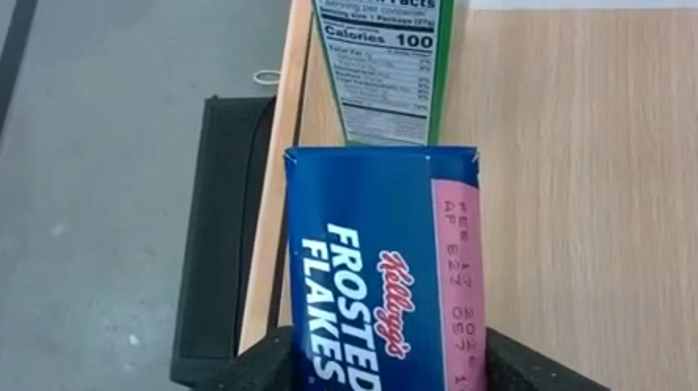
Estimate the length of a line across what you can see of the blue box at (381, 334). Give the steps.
Actual span ~ 3.3 cm
Edge pixels: (294, 334), (481, 334)
Span in the image = 481 - 294 = 187 px
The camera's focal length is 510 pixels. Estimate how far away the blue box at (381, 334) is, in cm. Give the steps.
Depth = focal length * actual span / span in the image = 510 * 3.3 / 187 = 9.0 cm
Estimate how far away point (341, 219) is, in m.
0.09
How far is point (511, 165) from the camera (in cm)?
22.6
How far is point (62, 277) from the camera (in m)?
1.32
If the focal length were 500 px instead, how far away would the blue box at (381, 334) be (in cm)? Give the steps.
Depth = focal length * actual span / span in the image = 500 * 3.3 / 187 = 8.8 cm
